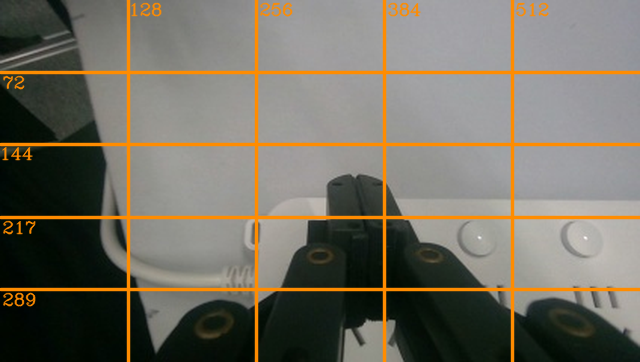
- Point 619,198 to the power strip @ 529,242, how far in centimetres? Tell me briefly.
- Close to 8.4 cm.
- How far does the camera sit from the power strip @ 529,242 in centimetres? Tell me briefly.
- 13.3 cm or so.
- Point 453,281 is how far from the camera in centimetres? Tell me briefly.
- Roughly 5.8 cm.
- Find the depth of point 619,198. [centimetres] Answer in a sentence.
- I'd estimate 17.2 cm.
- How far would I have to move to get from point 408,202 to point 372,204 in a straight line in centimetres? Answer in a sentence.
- It comes to 6.4 cm.
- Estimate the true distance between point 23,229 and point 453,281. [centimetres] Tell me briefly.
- Roughly 27.0 cm.
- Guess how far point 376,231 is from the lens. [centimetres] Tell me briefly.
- Looks like 6.9 cm.
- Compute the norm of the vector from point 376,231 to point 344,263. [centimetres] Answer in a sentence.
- I'd say 1.0 cm.
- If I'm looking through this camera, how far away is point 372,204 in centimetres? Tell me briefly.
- Roughly 7.9 cm from the viewpoint.
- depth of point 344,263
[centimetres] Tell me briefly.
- About 6.4 cm from the camera.
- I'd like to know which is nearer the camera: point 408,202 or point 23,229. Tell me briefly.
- Point 408,202, I think.
